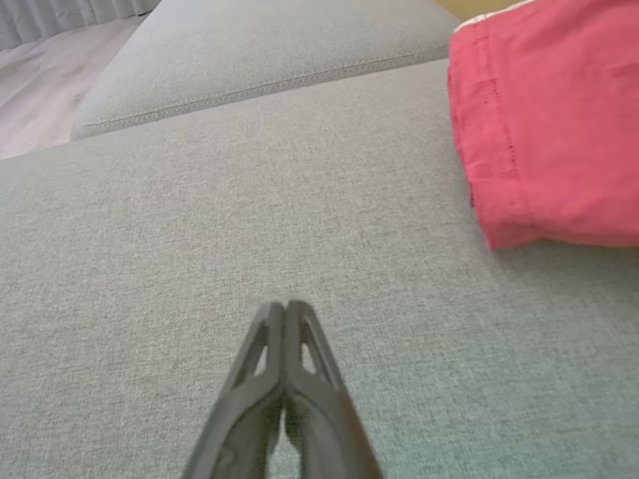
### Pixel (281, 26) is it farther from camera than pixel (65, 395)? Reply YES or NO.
YES

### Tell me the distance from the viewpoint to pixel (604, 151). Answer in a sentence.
The depth of pixel (604, 151) is 18.4 cm.

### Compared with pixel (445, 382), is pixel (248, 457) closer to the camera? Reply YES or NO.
YES

